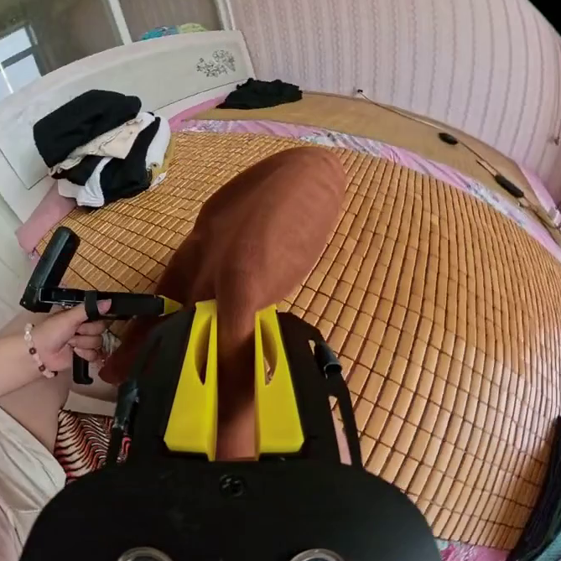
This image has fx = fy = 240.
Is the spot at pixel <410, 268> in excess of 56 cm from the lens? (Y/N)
N.

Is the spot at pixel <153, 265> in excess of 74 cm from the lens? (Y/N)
N.

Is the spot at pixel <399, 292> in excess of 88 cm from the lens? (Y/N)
N.

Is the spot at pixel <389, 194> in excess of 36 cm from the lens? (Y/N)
Y.

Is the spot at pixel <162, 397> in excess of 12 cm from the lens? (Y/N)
N.

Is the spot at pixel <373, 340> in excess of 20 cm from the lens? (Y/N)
Y.

